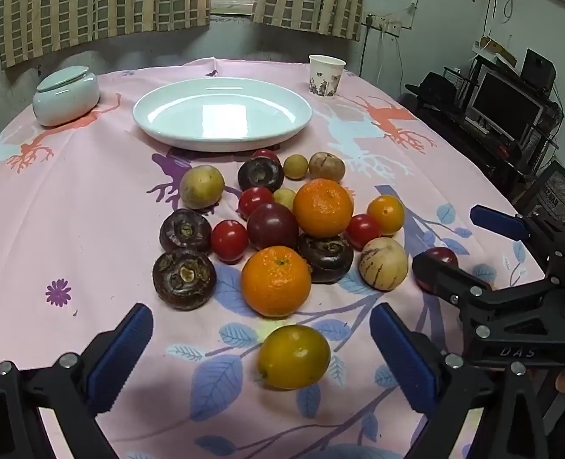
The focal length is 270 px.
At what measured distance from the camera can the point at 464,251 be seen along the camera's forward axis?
0.818ft

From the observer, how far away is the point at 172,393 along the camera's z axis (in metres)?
0.124

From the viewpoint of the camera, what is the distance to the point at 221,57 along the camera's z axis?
91.6 cm

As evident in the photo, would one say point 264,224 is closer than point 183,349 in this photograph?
No

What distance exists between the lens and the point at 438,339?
0.576 ft

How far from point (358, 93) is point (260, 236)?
506 mm

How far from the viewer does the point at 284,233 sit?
0.193 metres

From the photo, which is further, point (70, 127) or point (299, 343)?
point (70, 127)

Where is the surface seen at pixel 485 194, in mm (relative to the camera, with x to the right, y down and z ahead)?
(334, -56, 339)

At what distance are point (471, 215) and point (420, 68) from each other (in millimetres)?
1433

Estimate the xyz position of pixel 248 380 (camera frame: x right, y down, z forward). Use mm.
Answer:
(-19, 91, 141)

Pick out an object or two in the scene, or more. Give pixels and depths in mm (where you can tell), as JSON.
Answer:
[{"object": "empty white oval plate", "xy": [222, 113], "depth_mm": 367}, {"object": "pale green lidded jar", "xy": [66, 96], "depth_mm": 288}, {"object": "yellow-green citrus", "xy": [294, 357], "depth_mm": 127}, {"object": "paper cup", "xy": [326, 75], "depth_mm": 436}, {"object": "monitor", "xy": [503, 109]}]

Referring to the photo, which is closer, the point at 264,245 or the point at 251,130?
the point at 264,245

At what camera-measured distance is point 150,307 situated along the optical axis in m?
0.162

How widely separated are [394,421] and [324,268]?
12.2 cm

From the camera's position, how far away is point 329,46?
99.1cm

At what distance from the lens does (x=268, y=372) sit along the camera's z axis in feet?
0.413

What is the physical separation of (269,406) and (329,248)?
116 millimetres
